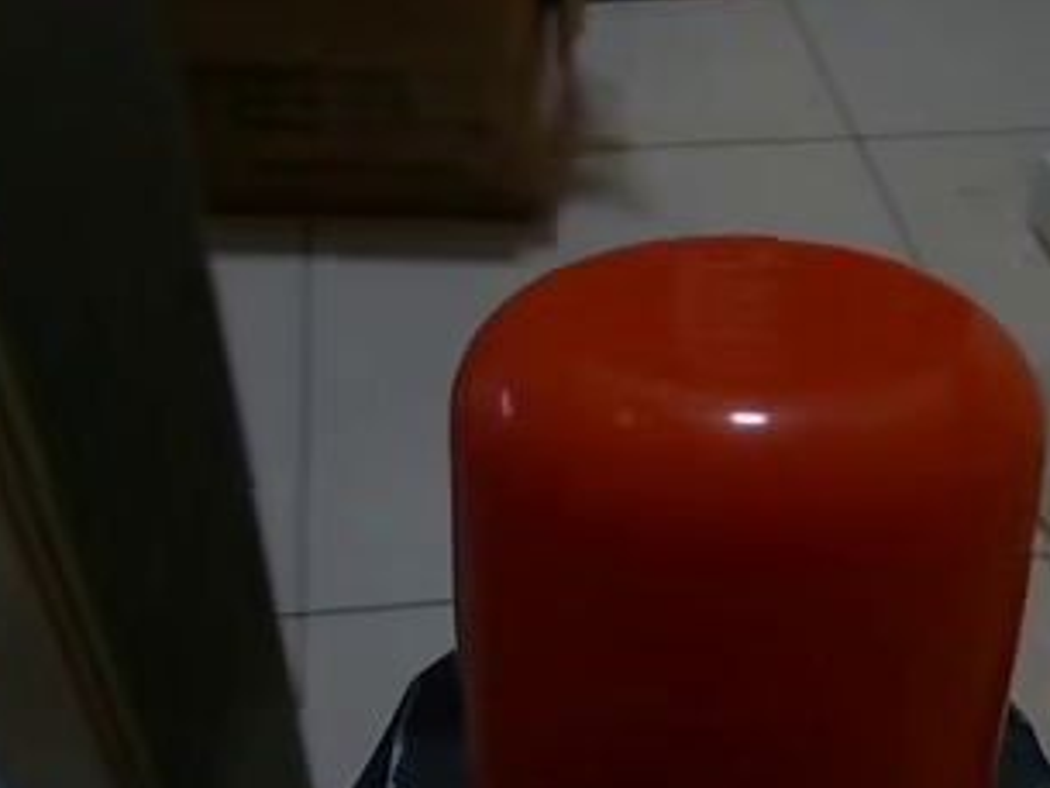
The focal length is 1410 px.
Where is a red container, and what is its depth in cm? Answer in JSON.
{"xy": [745, 459], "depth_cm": 5.9}
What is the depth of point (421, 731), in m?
0.084
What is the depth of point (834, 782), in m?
0.061
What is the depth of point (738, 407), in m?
0.060
